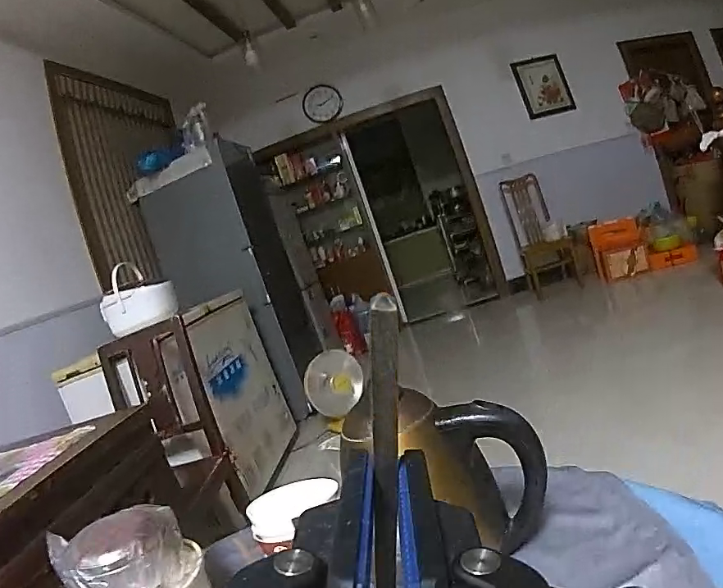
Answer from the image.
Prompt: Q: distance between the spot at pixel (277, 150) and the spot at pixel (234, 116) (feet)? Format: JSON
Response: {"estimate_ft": 1.8}

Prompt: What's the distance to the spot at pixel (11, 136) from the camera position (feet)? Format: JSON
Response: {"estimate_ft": 6.4}

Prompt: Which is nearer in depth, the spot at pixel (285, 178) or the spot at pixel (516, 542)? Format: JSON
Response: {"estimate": "spot at pixel (516, 542)"}

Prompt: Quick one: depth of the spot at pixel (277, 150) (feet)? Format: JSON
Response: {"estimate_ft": 15.1}

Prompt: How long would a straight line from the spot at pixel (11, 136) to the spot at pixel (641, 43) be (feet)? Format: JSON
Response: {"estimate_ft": 16.9}

